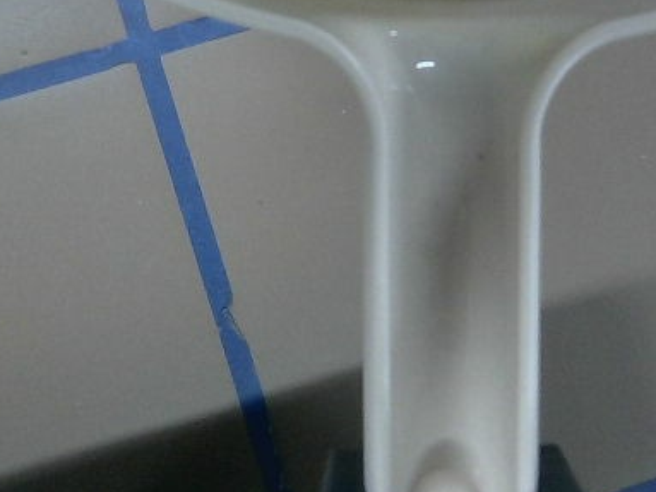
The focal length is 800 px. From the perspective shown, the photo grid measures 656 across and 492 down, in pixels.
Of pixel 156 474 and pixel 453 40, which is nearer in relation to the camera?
pixel 453 40

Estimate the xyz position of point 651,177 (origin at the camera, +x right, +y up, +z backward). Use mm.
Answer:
(134, 28, -321)

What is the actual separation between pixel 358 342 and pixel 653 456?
13.1 centimetres

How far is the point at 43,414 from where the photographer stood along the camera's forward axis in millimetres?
325

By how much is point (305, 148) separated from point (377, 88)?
185 millimetres

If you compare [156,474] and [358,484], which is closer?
[358,484]

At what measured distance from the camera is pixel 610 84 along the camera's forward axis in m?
0.32

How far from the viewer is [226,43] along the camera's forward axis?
1.054ft

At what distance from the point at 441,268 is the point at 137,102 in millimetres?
213

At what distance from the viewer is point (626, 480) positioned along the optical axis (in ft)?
1.06

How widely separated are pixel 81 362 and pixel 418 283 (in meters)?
0.22

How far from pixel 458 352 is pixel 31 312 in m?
0.23

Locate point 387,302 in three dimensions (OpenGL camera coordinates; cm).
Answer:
(1.1, -1.0, -14.1)

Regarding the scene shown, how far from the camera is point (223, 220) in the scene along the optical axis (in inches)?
12.71

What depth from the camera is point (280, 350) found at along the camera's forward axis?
12.74 inches

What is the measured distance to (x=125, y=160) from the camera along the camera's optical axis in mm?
323

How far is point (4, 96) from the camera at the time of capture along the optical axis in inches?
12.68

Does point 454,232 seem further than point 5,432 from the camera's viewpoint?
No

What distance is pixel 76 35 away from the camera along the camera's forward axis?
32.2cm

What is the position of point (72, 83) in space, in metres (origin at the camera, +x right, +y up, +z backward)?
(-0.101, 0.065, -0.322)

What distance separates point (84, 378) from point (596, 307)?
0.21 metres
